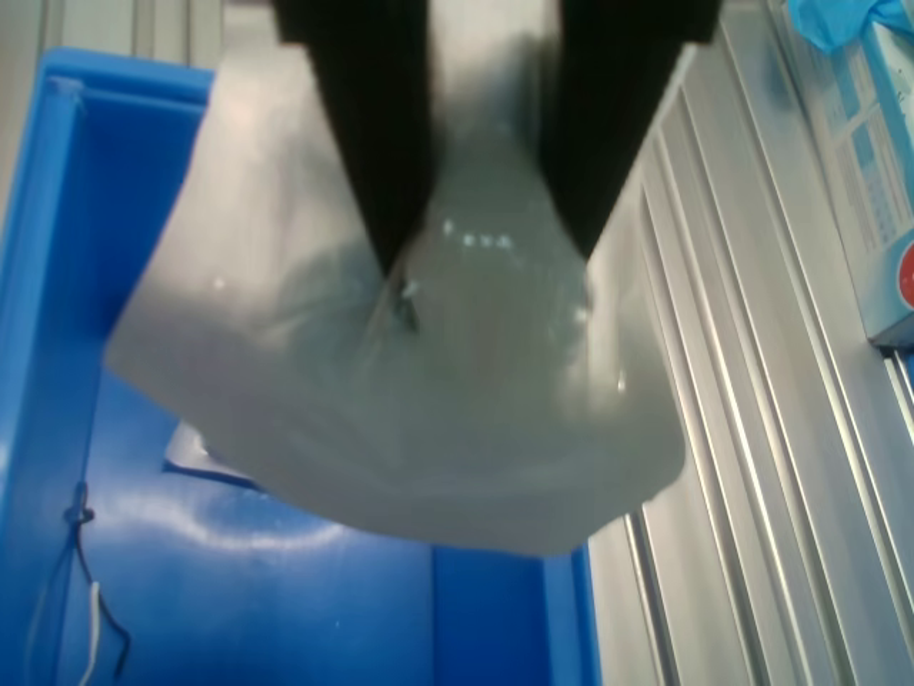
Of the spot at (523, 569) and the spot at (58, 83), the spot at (523, 569) is lower.
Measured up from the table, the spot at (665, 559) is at 0 mm.
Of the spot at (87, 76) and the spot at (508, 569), the spot at (508, 569) is lower.
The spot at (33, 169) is 121 mm above the table.
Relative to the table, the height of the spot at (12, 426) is 120 mm.
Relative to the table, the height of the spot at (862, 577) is 0 mm.
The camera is 335 mm above the table.
